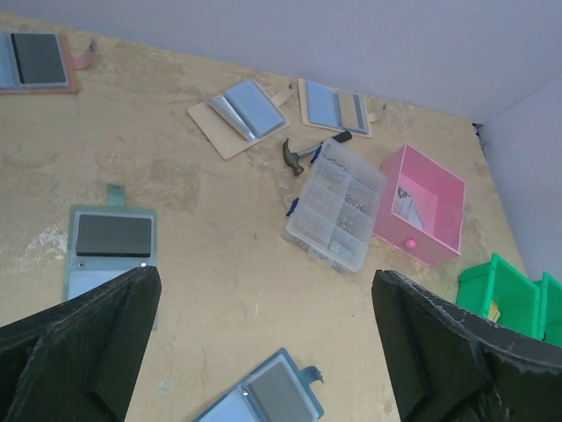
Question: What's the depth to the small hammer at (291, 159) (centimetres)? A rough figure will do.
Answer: Roughly 65 cm.

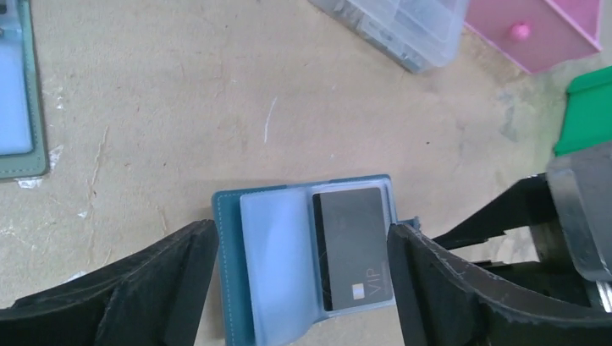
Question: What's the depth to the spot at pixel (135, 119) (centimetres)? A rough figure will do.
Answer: Roughly 24 cm.

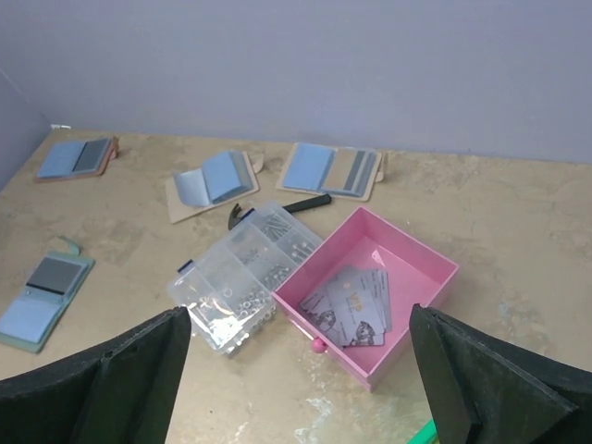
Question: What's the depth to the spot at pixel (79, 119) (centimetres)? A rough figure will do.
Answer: Roughly 90 cm.

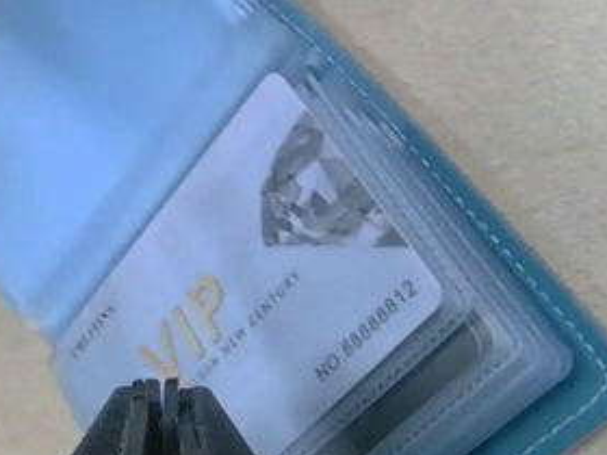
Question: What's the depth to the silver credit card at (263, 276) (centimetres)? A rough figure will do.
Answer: Roughly 17 cm.

